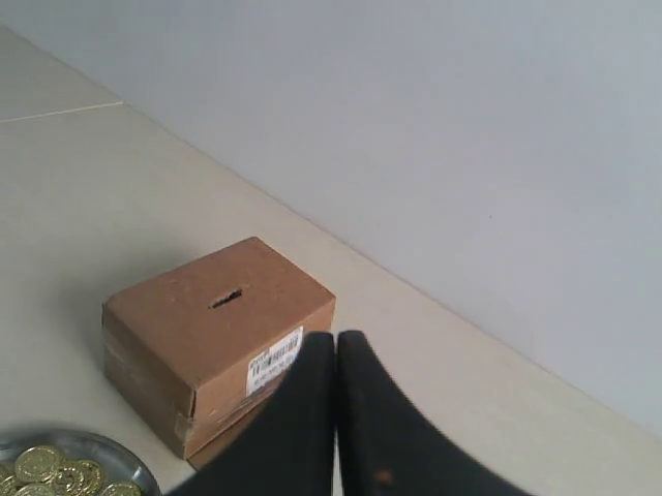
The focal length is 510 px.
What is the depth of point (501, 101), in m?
0.615
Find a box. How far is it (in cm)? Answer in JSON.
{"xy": [198, 331], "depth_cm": 46.9}
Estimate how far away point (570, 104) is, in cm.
57.2
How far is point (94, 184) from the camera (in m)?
0.788
